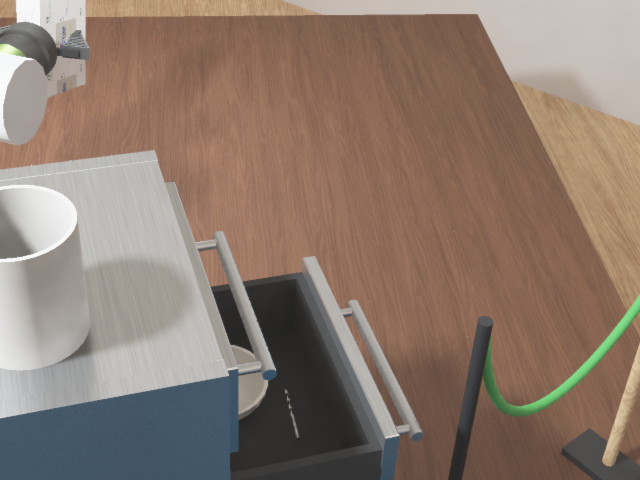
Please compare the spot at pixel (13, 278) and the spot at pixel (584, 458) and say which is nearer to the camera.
the spot at pixel (13, 278)

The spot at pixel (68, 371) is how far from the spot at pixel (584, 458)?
2.7 ft

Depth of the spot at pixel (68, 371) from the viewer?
2.2 ft

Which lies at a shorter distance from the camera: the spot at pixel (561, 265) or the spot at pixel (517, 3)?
the spot at pixel (561, 265)

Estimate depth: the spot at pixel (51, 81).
4.7 ft

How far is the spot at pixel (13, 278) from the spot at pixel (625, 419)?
2.8 ft

